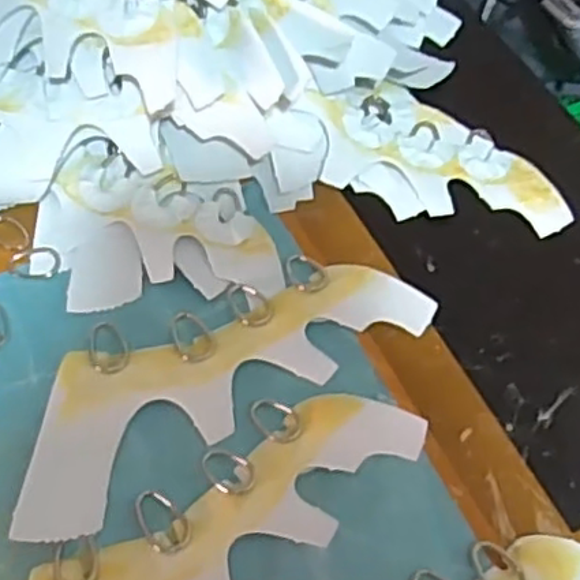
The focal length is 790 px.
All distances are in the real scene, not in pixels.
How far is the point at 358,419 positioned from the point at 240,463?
0.062m

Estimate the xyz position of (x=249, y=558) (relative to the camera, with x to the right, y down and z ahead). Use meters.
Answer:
(-0.019, 0.124, 0.360)

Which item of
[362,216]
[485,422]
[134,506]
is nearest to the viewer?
[134,506]

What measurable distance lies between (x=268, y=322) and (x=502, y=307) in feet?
0.430

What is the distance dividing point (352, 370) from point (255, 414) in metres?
0.056

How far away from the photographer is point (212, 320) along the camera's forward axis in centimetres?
42.1

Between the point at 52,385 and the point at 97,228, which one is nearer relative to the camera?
the point at 52,385

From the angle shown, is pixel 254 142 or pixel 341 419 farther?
pixel 254 142

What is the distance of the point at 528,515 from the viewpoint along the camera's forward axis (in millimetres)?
382

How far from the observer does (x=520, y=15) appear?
28.50 inches

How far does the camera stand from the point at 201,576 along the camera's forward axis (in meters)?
0.353

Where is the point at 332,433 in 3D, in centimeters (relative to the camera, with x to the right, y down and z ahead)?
(2.0, 7.1, 38.9)

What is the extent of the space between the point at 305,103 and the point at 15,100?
16.8cm

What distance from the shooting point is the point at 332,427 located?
0.390 metres

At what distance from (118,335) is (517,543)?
8.77 inches

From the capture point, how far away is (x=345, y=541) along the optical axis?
36.8 cm

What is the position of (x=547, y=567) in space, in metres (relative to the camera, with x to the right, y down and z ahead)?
(0.117, 0.127, 0.367)

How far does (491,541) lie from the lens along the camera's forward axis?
374 mm

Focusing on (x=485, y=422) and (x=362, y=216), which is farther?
(x=362, y=216)

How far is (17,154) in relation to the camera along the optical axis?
434 millimetres

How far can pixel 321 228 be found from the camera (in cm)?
46.4

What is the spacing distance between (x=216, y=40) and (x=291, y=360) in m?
0.178

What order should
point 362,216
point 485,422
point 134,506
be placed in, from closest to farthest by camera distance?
point 134,506, point 485,422, point 362,216
